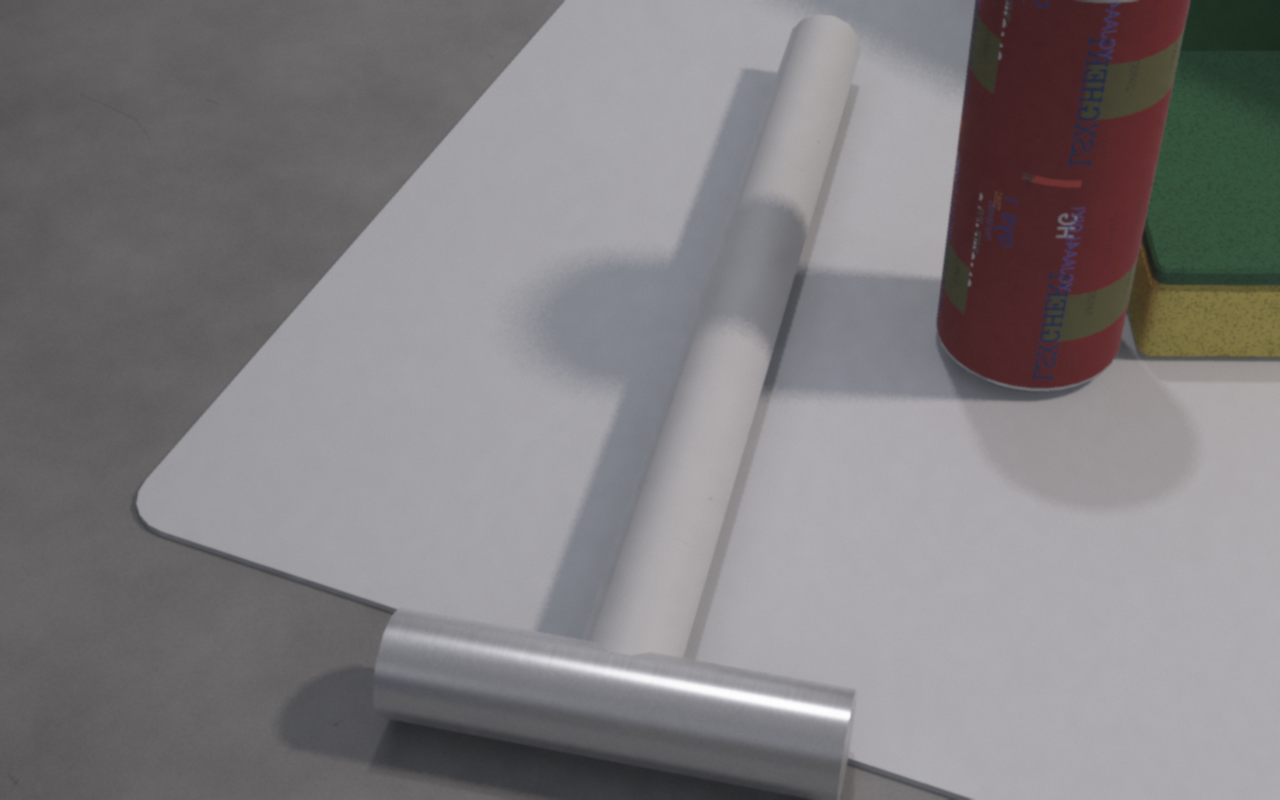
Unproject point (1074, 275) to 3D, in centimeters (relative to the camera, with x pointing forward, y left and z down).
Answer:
(53.5, -11.7, -3.3)

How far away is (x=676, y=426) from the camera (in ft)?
1.714

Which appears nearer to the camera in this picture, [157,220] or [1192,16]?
[157,220]

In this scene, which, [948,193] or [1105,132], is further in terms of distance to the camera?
[948,193]

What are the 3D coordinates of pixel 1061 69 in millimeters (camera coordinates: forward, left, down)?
(493, -104, -82)

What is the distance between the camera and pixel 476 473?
0.545 meters

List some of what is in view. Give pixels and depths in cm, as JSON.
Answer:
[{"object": "hammer", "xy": [672, 525], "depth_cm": 49.5}]

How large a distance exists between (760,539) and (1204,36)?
27.5 cm

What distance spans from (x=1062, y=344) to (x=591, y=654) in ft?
0.567

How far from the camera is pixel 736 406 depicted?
1.747 feet

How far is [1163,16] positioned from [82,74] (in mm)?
386

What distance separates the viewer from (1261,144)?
601 millimetres

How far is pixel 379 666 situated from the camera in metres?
0.465

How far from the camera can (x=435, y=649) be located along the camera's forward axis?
46.4cm

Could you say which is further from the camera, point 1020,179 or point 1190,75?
point 1190,75

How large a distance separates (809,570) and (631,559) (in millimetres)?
55

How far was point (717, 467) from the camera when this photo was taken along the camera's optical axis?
1.690ft

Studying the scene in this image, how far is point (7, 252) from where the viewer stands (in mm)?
623
